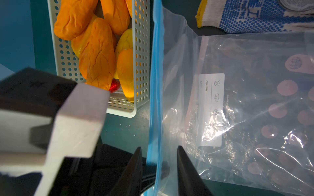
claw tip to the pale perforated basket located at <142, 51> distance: 19.4 centimeters
